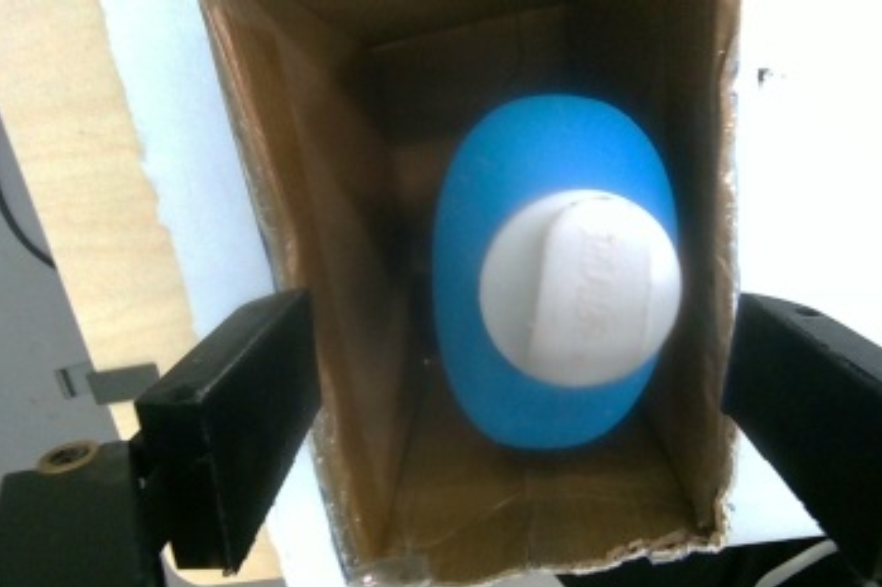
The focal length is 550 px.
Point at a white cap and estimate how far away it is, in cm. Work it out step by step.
Pixel: (579, 266)
Endpoints: (481, 288), (678, 288)
Span in pixels = 678 - 481 = 197 px
Real span ≈ 3.1 cm
Distance = focal length · real span / span in pixels = 550 · 3.1 / 197 = 8.7 cm
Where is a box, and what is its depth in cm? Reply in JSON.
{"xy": [635, 502], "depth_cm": 15.0}
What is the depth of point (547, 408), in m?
0.124
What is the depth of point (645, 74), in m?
0.144
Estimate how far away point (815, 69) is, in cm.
25.2
